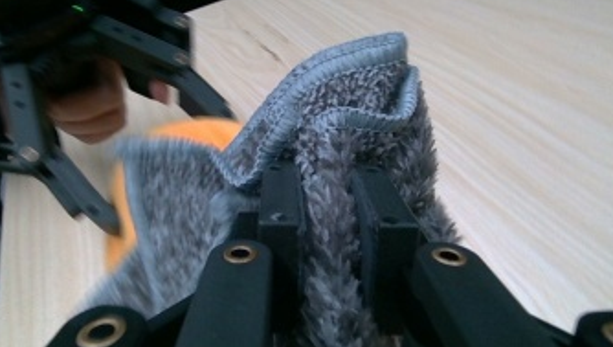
A string stretched from point (529, 272) to point (522, 263) would measure 0.6cm.
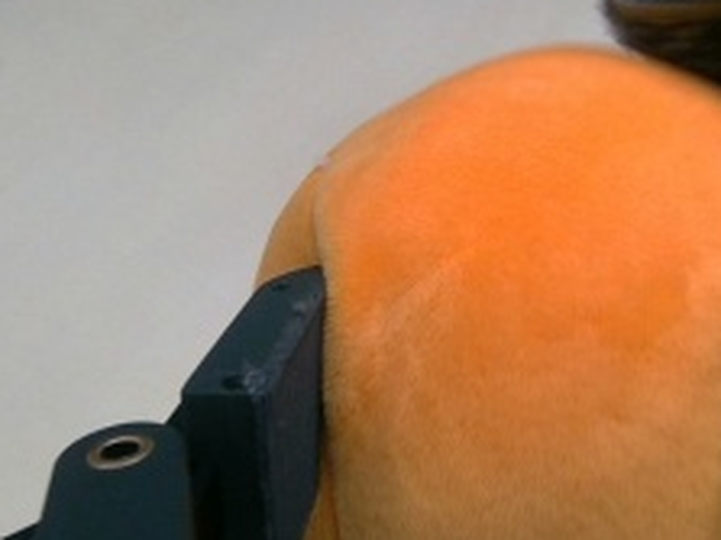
A string stretched from point (699, 169) to point (43, 383) would measure 21.5cm.
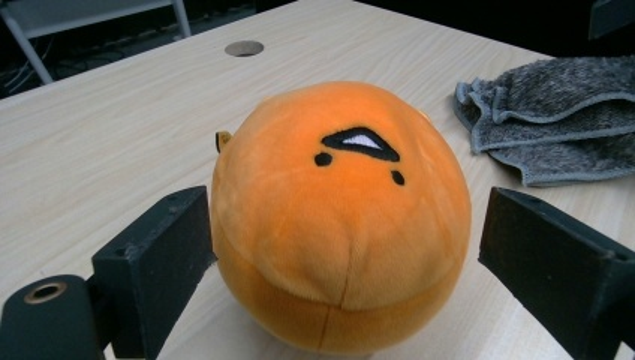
A string stretched from point (631, 162) to point (402, 143) would measure 23.4cm.
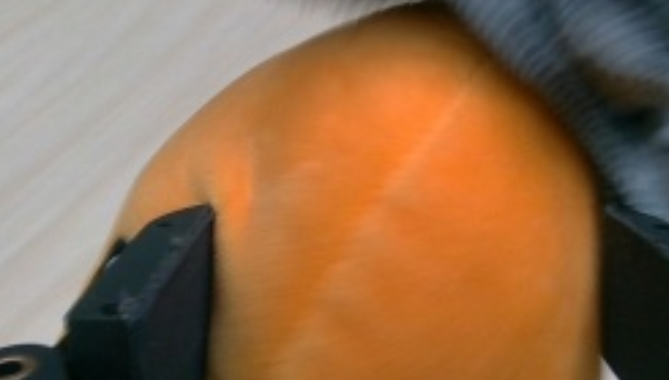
A string stretched from point (451, 348) to point (468, 211) would measure 1.9cm.
